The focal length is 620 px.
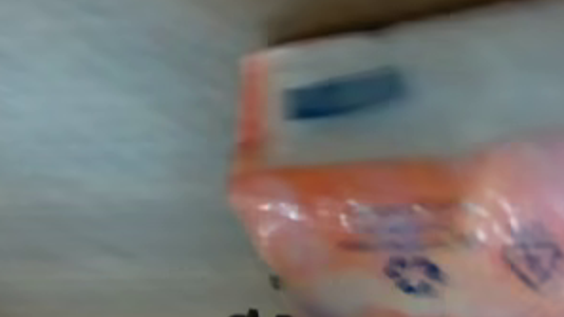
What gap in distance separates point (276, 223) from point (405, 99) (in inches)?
0.82

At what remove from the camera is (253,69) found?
0.077 metres

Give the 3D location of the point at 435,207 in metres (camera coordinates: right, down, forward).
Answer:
(0.017, 0.005, 0.069)

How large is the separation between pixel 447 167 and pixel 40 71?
2.14 inches

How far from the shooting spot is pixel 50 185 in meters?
0.097

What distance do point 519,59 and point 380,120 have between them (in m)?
0.017

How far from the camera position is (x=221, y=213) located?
3.88 inches

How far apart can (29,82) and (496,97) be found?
6.1 cm

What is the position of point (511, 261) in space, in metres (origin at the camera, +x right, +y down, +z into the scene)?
(0.026, 0.012, 0.072)

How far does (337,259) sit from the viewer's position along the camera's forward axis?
73 mm

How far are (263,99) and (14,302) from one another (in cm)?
7.6

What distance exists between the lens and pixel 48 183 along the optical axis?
97 millimetres

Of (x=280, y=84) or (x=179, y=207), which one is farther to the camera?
(x=179, y=207)

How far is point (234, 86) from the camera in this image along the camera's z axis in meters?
0.082

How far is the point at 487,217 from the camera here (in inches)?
2.72

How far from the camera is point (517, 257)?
72 millimetres

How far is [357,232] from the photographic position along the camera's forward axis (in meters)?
0.071

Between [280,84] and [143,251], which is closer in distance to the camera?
[280,84]

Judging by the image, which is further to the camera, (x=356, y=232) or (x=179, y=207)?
(x=179, y=207)

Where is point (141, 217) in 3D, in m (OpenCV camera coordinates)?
(-0.023, 0.009, 0.101)
